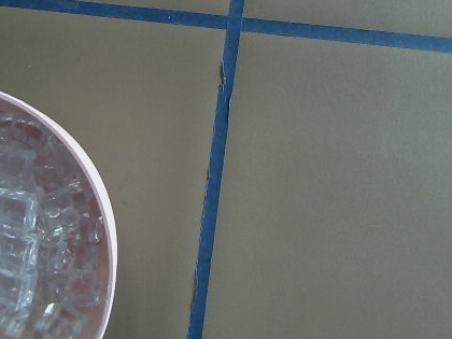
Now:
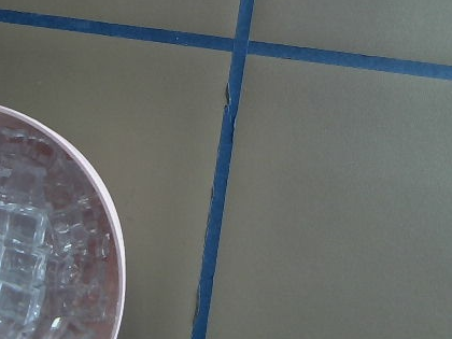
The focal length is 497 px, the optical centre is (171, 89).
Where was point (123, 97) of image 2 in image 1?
[115, 79]
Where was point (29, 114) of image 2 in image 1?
[18, 97]
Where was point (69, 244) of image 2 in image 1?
[59, 228]
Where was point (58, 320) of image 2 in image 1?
[52, 305]
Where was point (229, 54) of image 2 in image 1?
[223, 32]
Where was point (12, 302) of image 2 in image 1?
[4, 289]
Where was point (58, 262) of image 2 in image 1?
[50, 246]
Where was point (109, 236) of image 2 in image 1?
[101, 219]
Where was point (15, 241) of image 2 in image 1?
[6, 226]
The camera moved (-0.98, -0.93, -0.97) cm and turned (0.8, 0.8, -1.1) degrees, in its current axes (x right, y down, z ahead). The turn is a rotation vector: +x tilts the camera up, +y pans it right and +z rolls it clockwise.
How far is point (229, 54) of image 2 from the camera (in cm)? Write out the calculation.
Match in image 1: (223, 32)
Lens distortion: small
Without the rotation = (223, 32) rotated by (-0.8, -0.8, 1.1) degrees = (217, 40)
Disparity in y = 40 − 54 = -14 px
Pixels from centre = 40 − 89 = -49 px
Depth = (focal length × move down − pixels from centre × move ahead) ÷ disparity = (497 × (-0.93) − (-49) × (-0.97)) ÷ (-14) = (-462.21 − 47.53) ÷ (-14) = -509.74 ÷ (-14) = 36.4 cm
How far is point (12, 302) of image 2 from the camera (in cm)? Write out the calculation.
Match in image 1: (4, 289)
Lens distortion: small
Without the rotation = (4, 289) rotated by (-0.8, -0.8, 1.1) degrees = (-9, 295)
Disparity in x = -9 − 12 = -21 px
Pixels from centre = -9 − 171 = -180 px
Depth = (focal length × move right − pixels from centre × move ahead) ÷ disparity = (497 × (-0.98) − (-180) × (-0.97)) ÷ (-21) = (-487.06 − 174.6) ÷ (-21) = -661.66 ÷ (-21) = 31.5 cm
